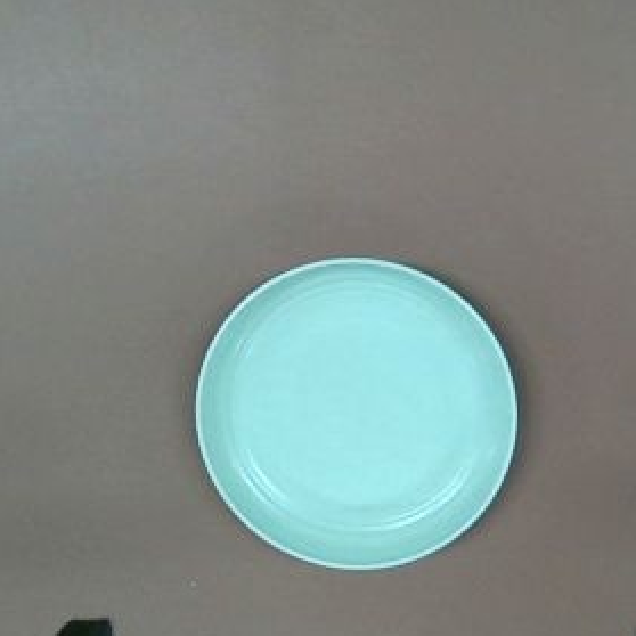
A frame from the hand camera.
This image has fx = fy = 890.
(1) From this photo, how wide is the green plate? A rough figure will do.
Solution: 8 inches.
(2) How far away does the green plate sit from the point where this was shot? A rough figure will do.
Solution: 22 inches.
